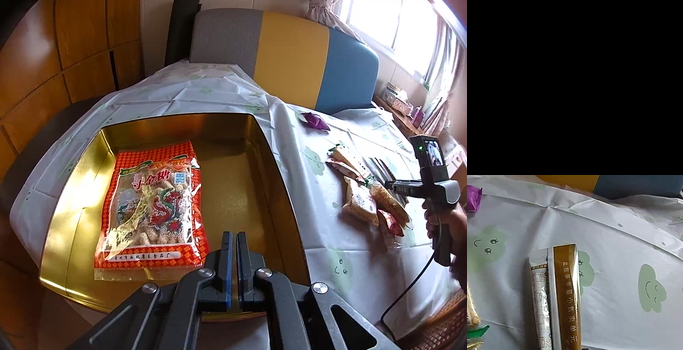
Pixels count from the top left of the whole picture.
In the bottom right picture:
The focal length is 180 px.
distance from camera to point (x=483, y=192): 22.4cm
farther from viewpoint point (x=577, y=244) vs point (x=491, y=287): Point (x=577, y=244)
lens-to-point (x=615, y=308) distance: 16.2cm
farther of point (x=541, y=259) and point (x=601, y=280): Point (x=601, y=280)
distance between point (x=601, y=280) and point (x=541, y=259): 7.2cm
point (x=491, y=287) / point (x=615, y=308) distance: 11.7cm
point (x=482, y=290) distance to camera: 13.4cm
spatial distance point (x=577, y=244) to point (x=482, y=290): 11.5cm
